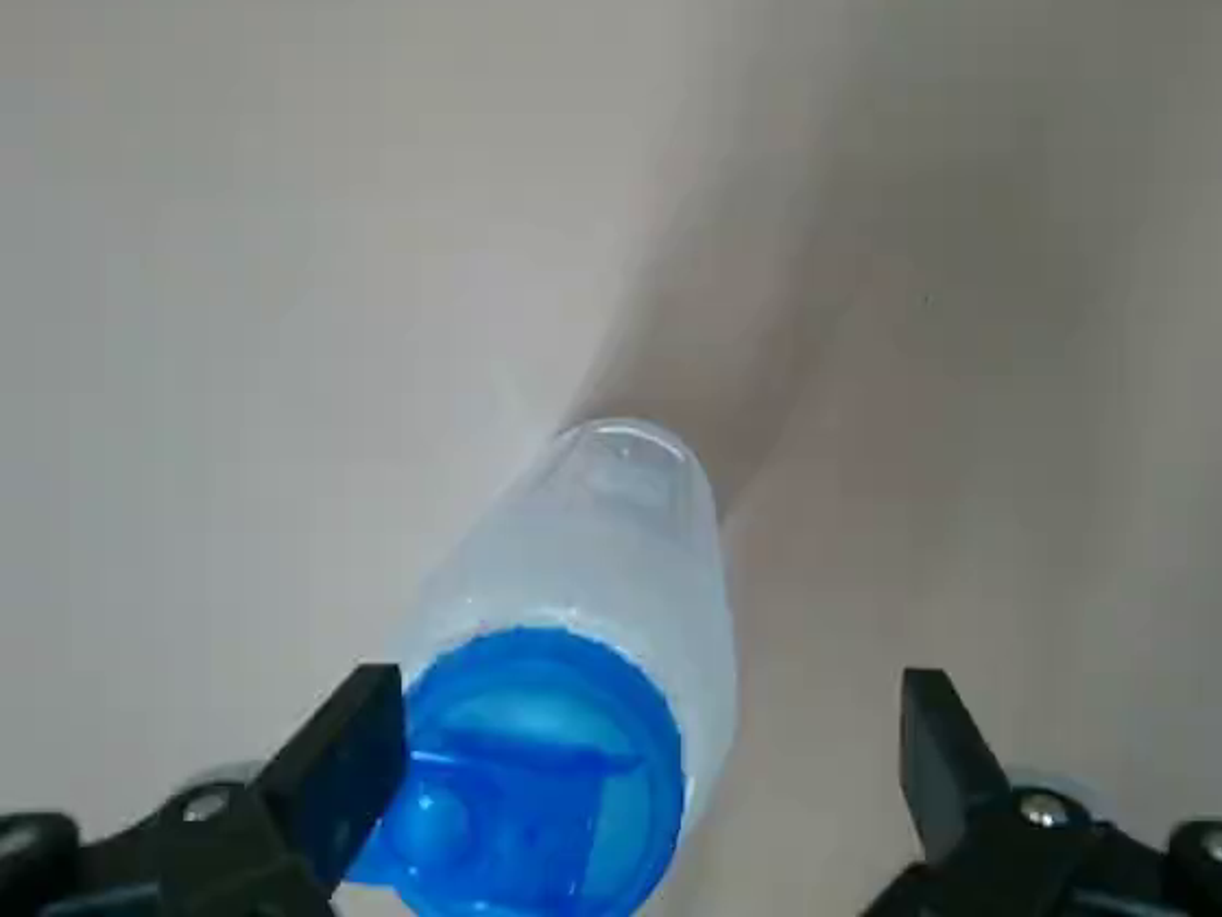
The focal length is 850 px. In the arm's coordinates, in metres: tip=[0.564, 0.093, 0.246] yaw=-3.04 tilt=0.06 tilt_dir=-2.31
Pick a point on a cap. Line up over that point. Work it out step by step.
Cap: at (524, 782)
Going straight down, the gripper lands at: (662, 606)
Error right in the image ≈ -0.024 m
Error up in the image ≈ -0.018 m
Image right, in the arm's axes = (cos(yaw), sin(yaw)) = (cos(-3.04), sin(-3.04)) = (-0.995, -0.101)
Image up, in the arm's axes = (-sin(yaw), cos(yaw)) = (0.101, -0.995)
Move = error right × image right + error up × image up = -0.024 × (-0.995, -0.101) + (-0.018) × (0.101, -0.995) = (0.022, 0.020) m
Target = tip + move = (0.564, 0.093) + (0.022, 0.020) = (0.586, 0.113) m
Length of the move = √(0.022² + 0.020²) = 0.030 m
Lined up to begin with (within 0.02 m)? 0.030 ≥ 0.02, so no
